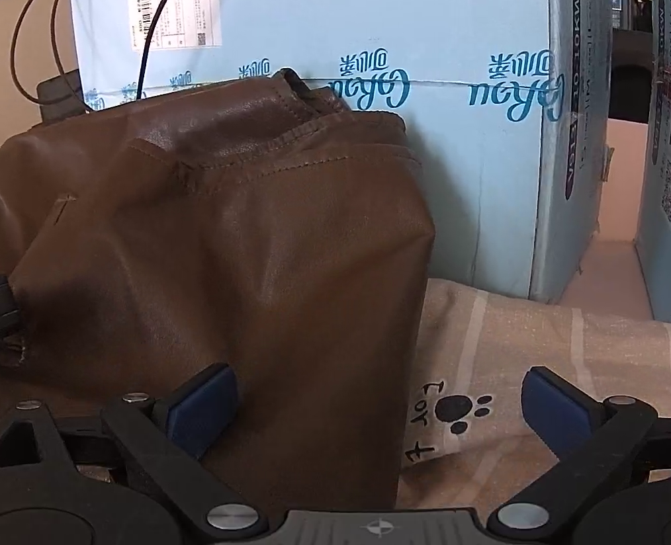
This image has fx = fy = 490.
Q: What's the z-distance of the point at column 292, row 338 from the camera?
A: 16.4 centimetres.
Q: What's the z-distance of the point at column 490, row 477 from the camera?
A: 17.0 centimetres.
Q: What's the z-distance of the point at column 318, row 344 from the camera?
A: 16.2 centimetres.
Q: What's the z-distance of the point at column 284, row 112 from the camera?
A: 24.0 centimetres.
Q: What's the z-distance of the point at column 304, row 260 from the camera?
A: 18.5 centimetres.
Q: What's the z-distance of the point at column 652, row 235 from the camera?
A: 28.4 centimetres.
